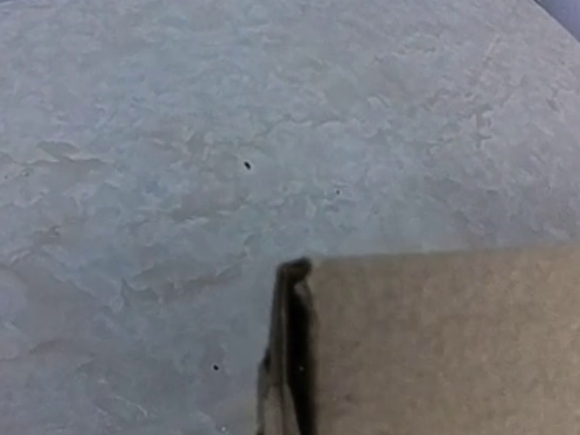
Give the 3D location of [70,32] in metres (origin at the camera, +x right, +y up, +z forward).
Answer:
(-0.189, 0.156, 0.455)

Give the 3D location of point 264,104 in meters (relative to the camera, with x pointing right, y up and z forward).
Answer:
(-0.020, 0.089, 0.453)

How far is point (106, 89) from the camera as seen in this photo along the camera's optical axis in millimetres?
420

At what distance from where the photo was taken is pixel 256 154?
0.42 m

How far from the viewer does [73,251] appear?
330mm

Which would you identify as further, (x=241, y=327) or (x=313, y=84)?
(x=313, y=84)

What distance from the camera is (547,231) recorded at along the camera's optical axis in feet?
1.44

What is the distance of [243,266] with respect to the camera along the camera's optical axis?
1.160ft

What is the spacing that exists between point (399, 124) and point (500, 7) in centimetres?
34.0

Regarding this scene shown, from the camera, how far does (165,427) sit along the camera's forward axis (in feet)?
0.92

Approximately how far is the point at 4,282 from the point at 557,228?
0.41m

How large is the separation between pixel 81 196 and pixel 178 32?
0.660 ft

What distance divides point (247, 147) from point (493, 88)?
284 millimetres

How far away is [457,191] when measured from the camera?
441 mm

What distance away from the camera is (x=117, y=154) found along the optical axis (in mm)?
385

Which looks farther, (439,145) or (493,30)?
(493,30)

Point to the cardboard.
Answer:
[565, 414]

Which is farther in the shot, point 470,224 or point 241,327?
point 470,224
